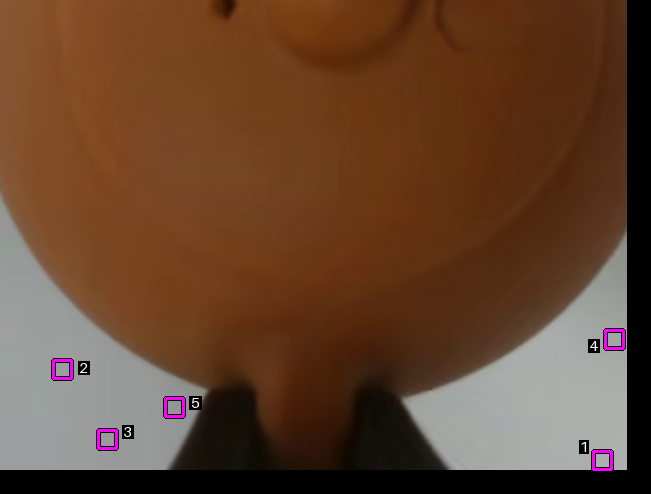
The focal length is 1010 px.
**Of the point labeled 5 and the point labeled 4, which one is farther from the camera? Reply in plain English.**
The point labeled 5 is farther.

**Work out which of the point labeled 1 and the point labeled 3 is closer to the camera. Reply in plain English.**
The point labeled 1 is closest.

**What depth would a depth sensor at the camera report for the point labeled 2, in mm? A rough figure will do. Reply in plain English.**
The camera is 496 millimeters from the point labeled 2.

